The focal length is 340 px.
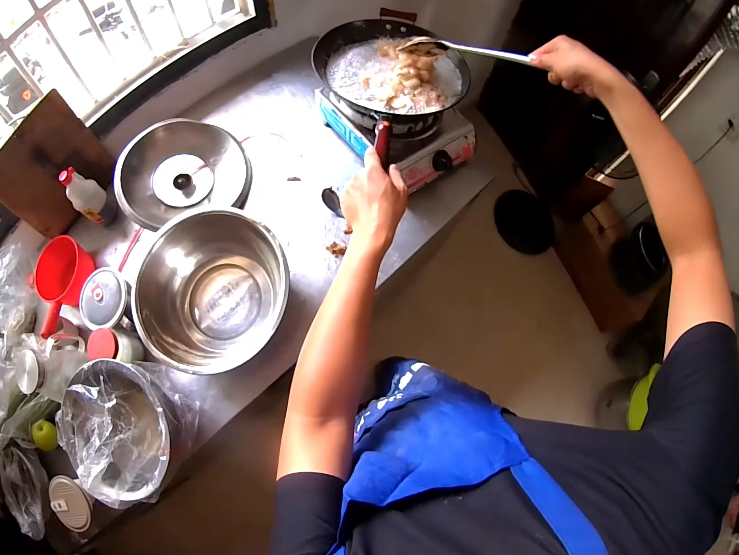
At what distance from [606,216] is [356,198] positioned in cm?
163.0

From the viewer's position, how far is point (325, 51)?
68.7 cm

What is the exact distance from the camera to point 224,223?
0.670 metres

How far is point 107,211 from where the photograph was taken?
29.01 inches

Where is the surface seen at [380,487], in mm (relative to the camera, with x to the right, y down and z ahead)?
(13, 187, 267)

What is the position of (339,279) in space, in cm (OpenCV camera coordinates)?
(-3.8, 0.2, 44.3)

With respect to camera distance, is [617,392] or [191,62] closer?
[191,62]

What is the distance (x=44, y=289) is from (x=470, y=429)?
1.005m

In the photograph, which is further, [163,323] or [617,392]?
[617,392]

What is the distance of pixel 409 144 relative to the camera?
2.660ft

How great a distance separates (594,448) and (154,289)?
74.9cm

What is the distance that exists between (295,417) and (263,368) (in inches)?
14.73

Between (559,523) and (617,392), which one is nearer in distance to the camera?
(559,523)

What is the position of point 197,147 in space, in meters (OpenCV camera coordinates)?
(-0.435, -0.340, 0.758)

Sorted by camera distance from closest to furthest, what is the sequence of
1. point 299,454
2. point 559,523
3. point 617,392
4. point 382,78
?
point 559,523, point 299,454, point 382,78, point 617,392

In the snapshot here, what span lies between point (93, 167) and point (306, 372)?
832mm

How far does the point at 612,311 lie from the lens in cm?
162.3

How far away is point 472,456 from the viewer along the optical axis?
292 mm

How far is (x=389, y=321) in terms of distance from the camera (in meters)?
1.672

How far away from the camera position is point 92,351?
1.741ft

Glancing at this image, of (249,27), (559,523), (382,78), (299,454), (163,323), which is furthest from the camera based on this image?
(249,27)

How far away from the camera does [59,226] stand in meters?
0.699

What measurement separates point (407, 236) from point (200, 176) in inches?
22.16
